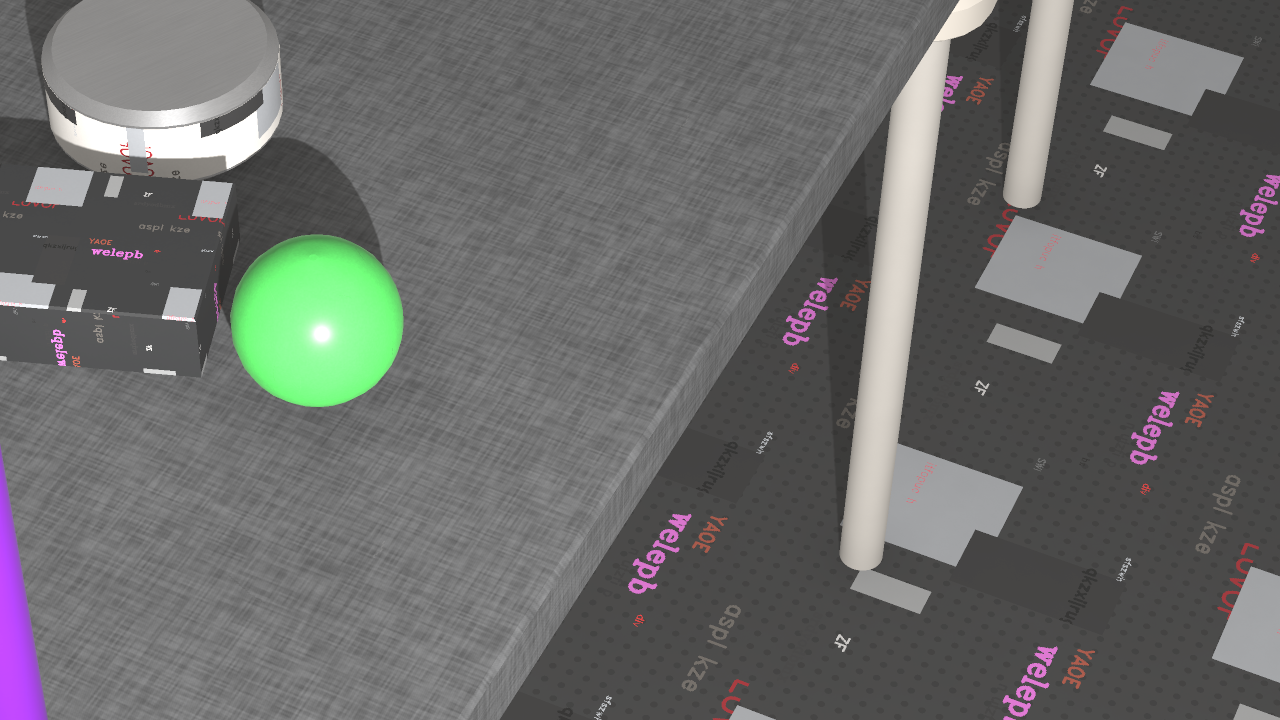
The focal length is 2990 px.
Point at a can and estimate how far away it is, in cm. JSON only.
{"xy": [163, 85], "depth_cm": 105.8}
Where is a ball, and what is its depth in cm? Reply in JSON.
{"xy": [316, 320], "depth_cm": 95.7}
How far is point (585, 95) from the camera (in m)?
1.116
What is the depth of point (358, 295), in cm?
96.3
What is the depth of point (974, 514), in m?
1.964
